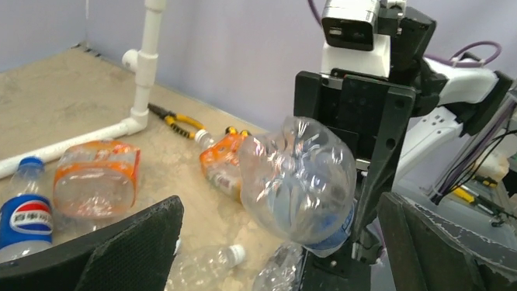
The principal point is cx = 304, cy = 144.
(1) In centimeters, what are the coordinates of the bottle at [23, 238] in a camera-aligned frame (x right, y down, z forward) whose origin is the gripper's fingertip point?
Solution: (-32.8, 8.9, 24.7)
